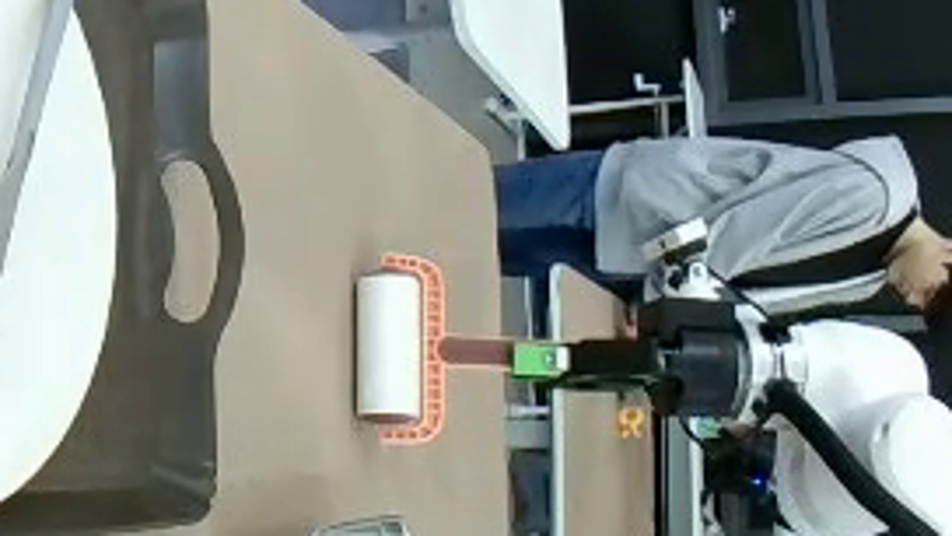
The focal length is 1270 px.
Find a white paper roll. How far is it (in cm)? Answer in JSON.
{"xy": [390, 310], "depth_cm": 89.2}
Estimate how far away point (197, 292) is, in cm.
68.8
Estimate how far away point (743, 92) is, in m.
4.246
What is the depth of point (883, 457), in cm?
84.4
